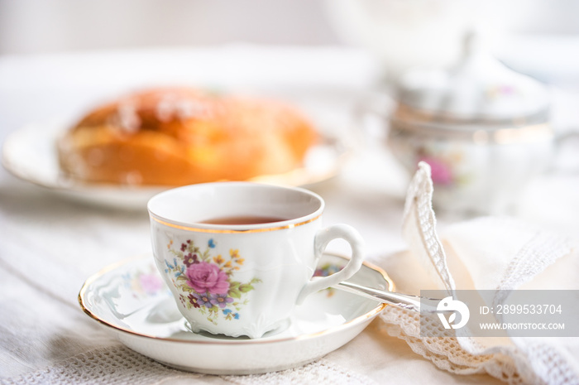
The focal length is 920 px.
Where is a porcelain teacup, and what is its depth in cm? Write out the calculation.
Location: (242, 253)
Edge pixels: (153, 250), (361, 257)
Size in pixels = sqrt((361 - 153)**2 + (257 - 250)**2) = 208 px
Real size ~ 9.7 cm
Distance from the camera = focal length * real size / size in pixels = 920 * 9.7 / 208 = 42.9 cm
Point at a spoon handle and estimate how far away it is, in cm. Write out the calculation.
Location: (391, 297)
Edge pixels: (334, 285), (436, 307)
Size in pixels = sqrt((436 - 334)**2 + (307 - 285)**2) = 104 px
Real size ~ 4.8 cm
Distance from the camera = focal length * real size / size in pixels = 920 * 4.8 / 104 = 42.5 cm
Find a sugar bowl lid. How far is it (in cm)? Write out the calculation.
Location: (474, 90)
Edge pixels: (398, 87), (547, 95)
Size in pixels = sqrt((547 - 398)**2 + (95 - 87)**2) = 149 px
Real size ~ 9.8 cm
Distance from the camera = focal length * real size / size in pixels = 920 * 9.8 / 149 = 60.5 cm
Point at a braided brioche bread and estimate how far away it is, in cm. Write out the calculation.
Location: (184, 140)
Edge pixels: (58, 145), (316, 135)
Size in pixels = sqrt((316 - 58)**2 + (145 - 135)**2) = 258 px
Real size ~ 18.5 cm
Distance from the camera = focal length * real size / size in pixels = 920 * 18.5 / 258 = 66.0 cm
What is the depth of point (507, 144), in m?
0.595
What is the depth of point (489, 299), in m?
0.436
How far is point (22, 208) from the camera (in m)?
0.648
